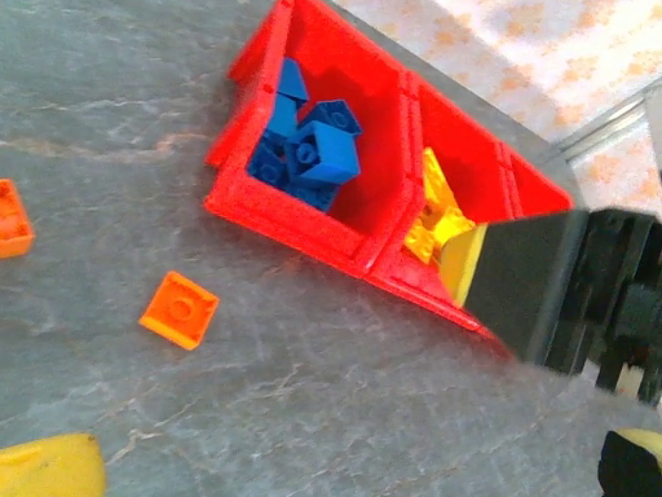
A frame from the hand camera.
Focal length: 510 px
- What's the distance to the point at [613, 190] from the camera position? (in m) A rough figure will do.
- 0.81 metres from the camera.
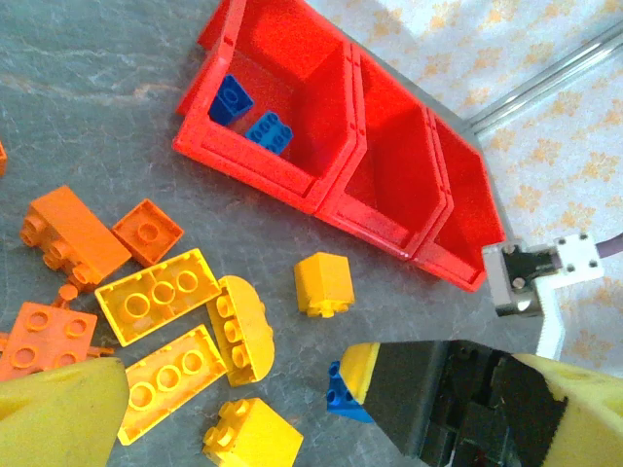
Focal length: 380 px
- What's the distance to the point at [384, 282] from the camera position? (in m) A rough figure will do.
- 0.38 metres from the camera.
